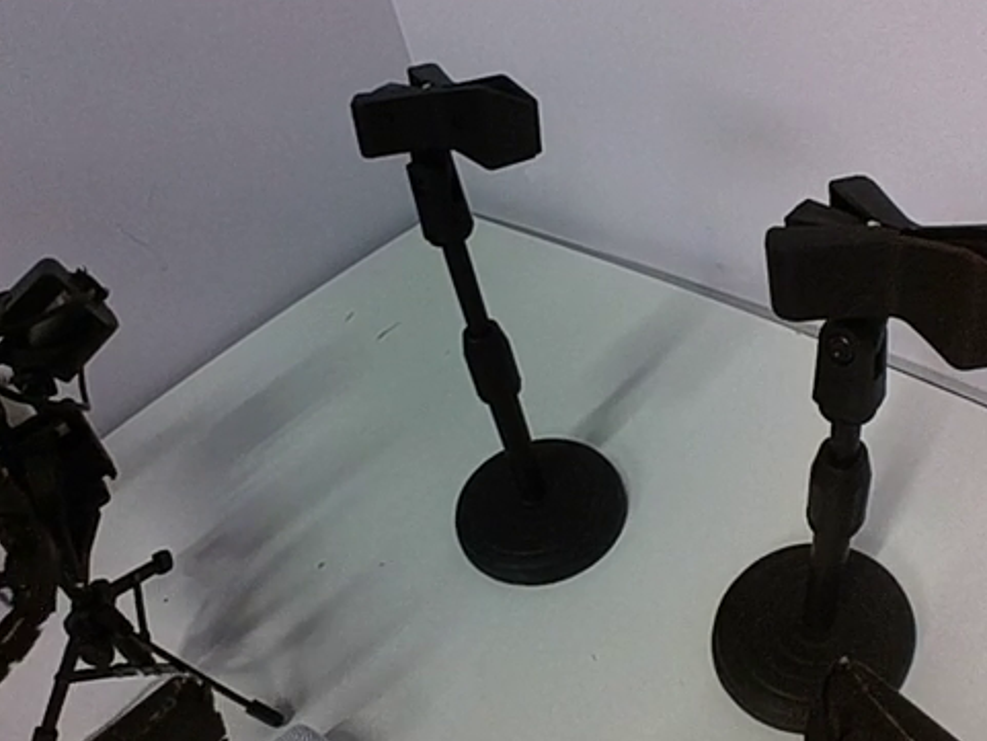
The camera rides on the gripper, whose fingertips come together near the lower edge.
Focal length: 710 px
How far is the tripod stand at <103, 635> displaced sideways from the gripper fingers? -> Left by 23.4 cm.
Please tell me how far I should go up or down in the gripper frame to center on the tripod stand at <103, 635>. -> Down by 19.8 cm.
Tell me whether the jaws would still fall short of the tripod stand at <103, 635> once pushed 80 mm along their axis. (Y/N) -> Y.
